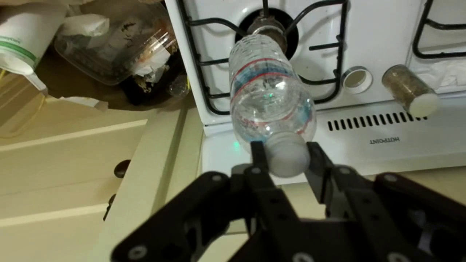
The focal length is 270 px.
(1) Taking horizontal pixel position as a number rising toward the right, does the round lid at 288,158 score lower than the spice jar? Answer in JSON.
Solution: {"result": "yes"}
(2) To give the grate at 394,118 more sideways clearance from the bottle at 272,109, which way should the grate be slid in the image, left or right? Answer in JSON.
Solution: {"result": "right"}
(3) Which arrow key, left or right, moves a cursor on this image from the round lid toward the grate? Answer in JSON.
Solution: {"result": "right"}
(4) In a mirror-image copy of this picture, where would the bottle at 272,109 be relative to the spice jar: left or right? Answer in JSON.
Solution: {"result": "right"}
(5) Moving the grate and the round lid only sideways so that one eclipses the other as seen from the camera, which does the eclipsing, the round lid or the grate? Answer in JSON.
Solution: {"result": "the round lid"}
(6) If the rule is 'grab the bottle at 272,109 unless it is closer to the camera than the spice jar', should the bottle at 272,109 be grabbed? Answer in JSON.
Solution: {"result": "no"}
